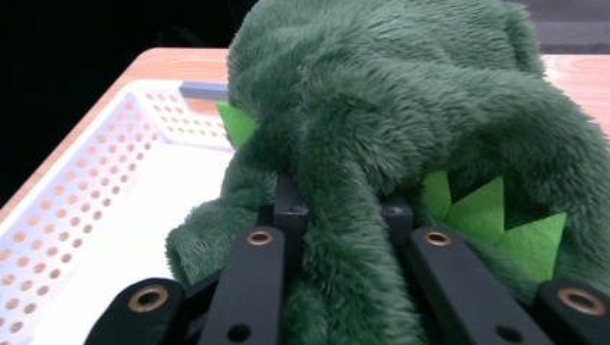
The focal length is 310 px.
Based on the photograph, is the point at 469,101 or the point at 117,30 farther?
the point at 117,30

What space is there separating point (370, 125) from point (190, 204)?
274 mm

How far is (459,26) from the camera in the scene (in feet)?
0.30

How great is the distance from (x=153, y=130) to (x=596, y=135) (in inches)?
14.49

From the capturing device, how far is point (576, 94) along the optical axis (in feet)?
1.04

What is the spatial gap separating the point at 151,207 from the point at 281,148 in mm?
271

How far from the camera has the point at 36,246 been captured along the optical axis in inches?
10.19

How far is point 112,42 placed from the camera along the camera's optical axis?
116.2cm

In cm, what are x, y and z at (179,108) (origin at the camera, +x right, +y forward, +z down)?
(-13.0, 32.5, -6.6)

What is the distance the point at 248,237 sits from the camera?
75 millimetres

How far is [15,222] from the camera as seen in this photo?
0.796 feet

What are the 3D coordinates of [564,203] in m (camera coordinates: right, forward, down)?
(0.069, 0.083, 0.008)

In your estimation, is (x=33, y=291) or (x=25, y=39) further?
(x=25, y=39)

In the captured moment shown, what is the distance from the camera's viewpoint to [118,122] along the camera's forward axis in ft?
1.02

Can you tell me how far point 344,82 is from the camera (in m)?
0.08

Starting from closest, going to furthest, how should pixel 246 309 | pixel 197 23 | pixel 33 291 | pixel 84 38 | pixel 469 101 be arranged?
pixel 246 309
pixel 469 101
pixel 33 291
pixel 84 38
pixel 197 23

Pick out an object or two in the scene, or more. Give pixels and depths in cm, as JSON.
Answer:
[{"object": "soft plush toy", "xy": [402, 135], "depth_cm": 7.9}]

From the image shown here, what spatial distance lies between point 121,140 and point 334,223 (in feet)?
1.02
